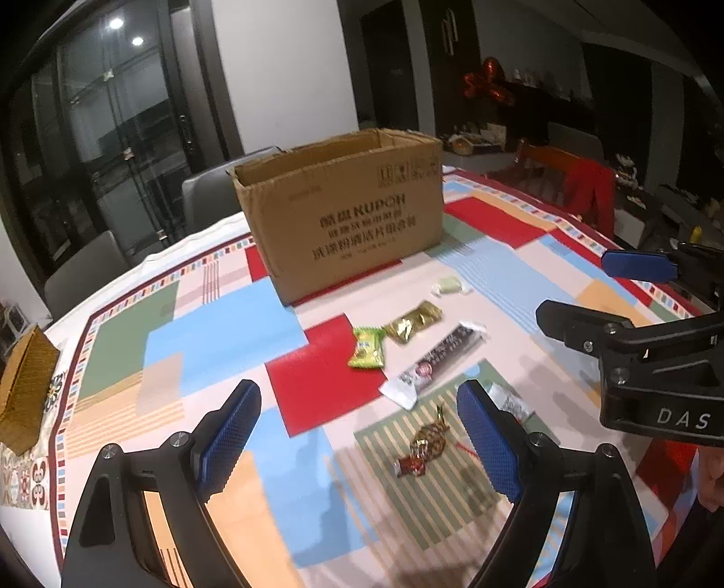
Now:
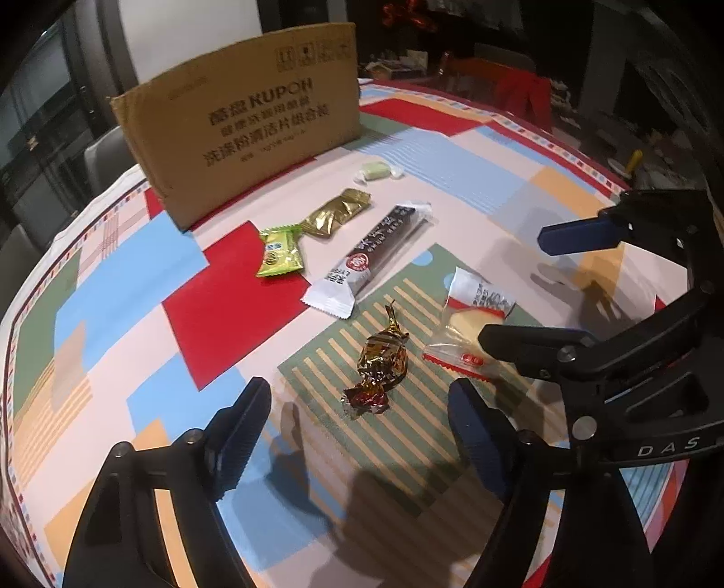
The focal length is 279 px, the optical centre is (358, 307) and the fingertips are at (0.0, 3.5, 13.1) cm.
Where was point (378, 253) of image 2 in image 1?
[439, 365]
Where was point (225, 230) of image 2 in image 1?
[323, 316]
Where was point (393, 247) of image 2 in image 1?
[452, 359]
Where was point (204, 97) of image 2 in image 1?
[317, 203]
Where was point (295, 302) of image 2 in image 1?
[374, 390]
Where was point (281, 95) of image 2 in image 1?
[379, 207]
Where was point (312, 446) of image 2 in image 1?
[366, 490]
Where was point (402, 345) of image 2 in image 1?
[442, 435]
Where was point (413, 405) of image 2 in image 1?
[442, 476]
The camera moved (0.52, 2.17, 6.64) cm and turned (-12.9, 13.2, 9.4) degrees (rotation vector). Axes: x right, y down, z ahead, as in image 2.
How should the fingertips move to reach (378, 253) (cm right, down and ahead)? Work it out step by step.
Same point in image 1: (439, 365)
Lens distortion: too large to triangulate
Depth ~ 16.6 cm
Right of the camera = (x - centre x) * depth / focal length = (378 - 358) * 16.6 / 279 = 1.2 cm
Down from the camera = (y - centre y) * depth / focal length = (253 - 307) * 16.6 / 279 = -3.2 cm
From the fingertips = (right, down, depth) - fingertips = (1.2, -3.2, 16.6) - (0.0, 3.5, 13.1) = (1.2, -6.7, 3.5) cm
Between the fingers? no
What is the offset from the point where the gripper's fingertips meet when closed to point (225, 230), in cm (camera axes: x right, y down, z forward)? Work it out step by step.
Same point in image 1: (323, 316)
Lens distortion: too large to triangulate
Depth ~ 21.3 cm
Right of the camera ~ -11.4 cm
Down from the camera ~ -6.6 cm
From the fingertips = (right, down, depth) - fingertips = (-11.4, -6.6, 21.3) - (0.0, 3.5, 13.1) = (-11.4, -10.1, 8.2) cm
Between the fingers? no
